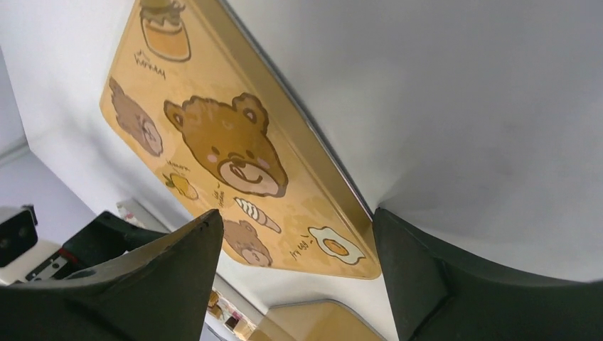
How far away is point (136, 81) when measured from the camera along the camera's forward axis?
19.0cm

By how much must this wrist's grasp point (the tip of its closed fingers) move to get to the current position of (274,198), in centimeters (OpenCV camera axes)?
(-1.4, 0.0, 3.2)

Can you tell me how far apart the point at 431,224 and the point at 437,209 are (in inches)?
0.47

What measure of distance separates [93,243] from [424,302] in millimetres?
351

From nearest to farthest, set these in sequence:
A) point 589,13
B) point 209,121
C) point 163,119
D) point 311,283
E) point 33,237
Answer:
point 589,13
point 209,121
point 163,119
point 311,283
point 33,237

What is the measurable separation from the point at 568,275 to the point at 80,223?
98.5 centimetres

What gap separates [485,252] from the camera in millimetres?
134

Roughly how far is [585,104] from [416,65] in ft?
0.152

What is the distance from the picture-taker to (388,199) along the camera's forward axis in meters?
0.146

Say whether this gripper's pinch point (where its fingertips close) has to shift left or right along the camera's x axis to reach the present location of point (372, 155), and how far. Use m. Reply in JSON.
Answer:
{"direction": "right", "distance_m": 0.034}

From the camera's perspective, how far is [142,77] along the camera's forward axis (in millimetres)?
182

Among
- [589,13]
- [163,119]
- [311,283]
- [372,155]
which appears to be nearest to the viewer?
[589,13]

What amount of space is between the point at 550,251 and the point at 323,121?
10.3 centimetres

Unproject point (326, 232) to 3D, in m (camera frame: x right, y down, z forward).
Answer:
(0.015, 0.036, 0.174)

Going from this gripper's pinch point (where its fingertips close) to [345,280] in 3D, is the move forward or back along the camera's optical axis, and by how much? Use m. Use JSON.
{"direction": "forward", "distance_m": 0.078}

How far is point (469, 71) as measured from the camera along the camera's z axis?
92 mm

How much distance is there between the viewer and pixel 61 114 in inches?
14.81

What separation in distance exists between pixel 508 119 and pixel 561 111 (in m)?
0.013

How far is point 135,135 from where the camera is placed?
249 mm

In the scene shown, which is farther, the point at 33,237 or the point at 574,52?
the point at 33,237

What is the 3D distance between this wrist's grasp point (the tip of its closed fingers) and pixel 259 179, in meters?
0.036

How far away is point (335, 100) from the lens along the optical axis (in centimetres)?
12.6

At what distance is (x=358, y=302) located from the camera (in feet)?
0.773

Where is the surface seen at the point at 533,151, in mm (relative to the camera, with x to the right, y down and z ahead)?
(75, -5, 96)

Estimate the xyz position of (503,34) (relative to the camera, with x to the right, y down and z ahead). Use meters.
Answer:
(0.056, -0.036, 0.082)

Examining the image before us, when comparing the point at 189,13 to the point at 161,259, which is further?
the point at 189,13

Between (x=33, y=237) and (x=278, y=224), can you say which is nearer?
(x=278, y=224)
